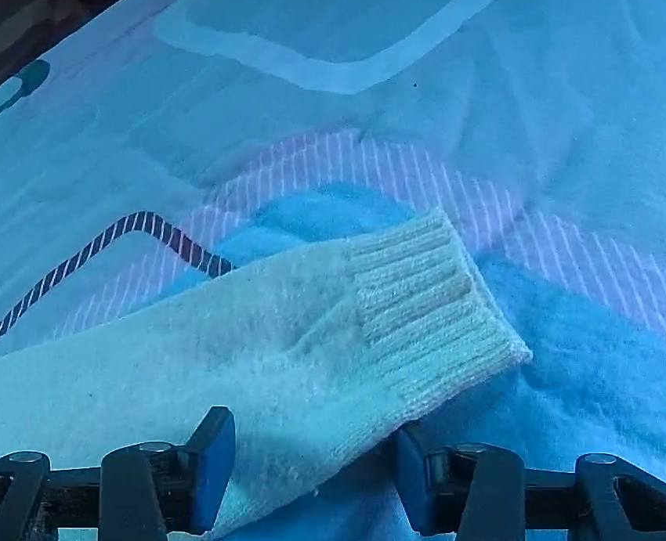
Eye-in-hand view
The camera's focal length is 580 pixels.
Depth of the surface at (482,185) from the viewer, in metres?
Somewhere near 0.208 m.
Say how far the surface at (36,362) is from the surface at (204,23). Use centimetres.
It's about 26.5 cm.
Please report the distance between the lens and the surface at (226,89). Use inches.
Close to 11.9 in.
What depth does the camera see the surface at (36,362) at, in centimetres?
Looks like 20.9 cm.
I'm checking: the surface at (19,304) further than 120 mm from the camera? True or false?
True.
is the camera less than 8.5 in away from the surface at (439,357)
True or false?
True.
